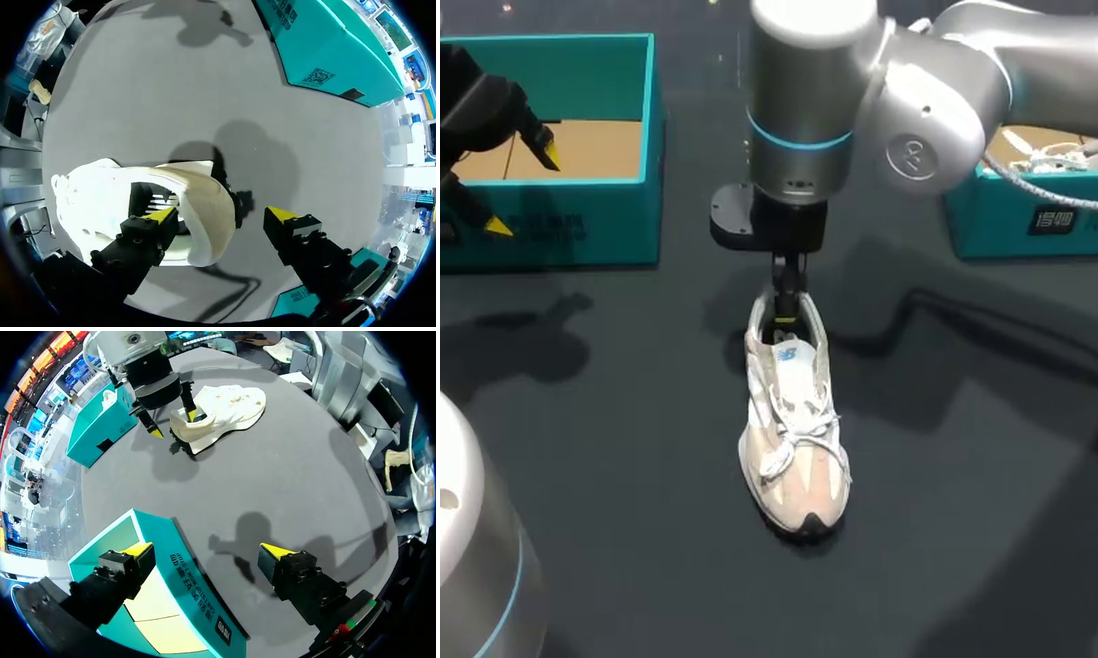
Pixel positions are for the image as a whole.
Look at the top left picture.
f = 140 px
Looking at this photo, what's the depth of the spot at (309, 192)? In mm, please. Approx. 186 mm.
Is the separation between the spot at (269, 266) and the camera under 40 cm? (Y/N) Y.
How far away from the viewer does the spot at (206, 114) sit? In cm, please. Approx. 18.3 cm.
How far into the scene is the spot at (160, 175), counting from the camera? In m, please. Approx. 0.096 m.
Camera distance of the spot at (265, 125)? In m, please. Approx. 0.187 m.
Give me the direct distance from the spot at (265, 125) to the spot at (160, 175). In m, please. Approx. 0.148 m.
